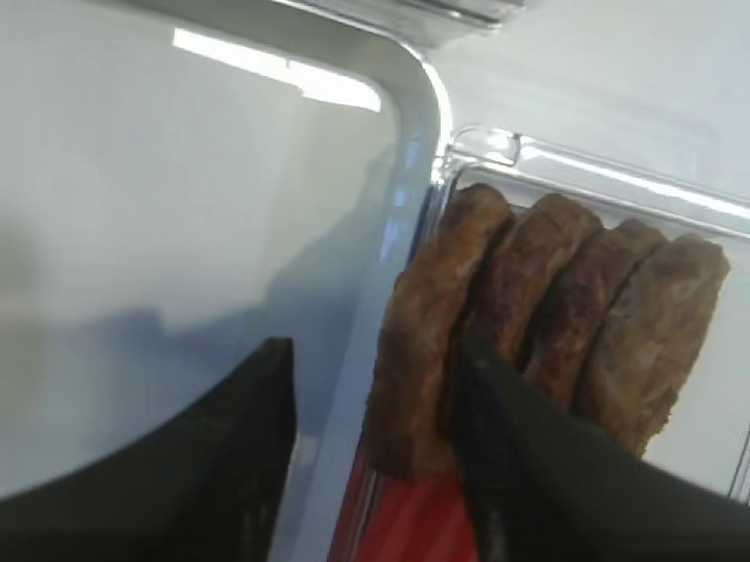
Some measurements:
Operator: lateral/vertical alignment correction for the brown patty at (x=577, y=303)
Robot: Right: 2.2in; up: 0.2in
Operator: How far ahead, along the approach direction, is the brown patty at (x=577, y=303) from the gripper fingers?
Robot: 1.8in
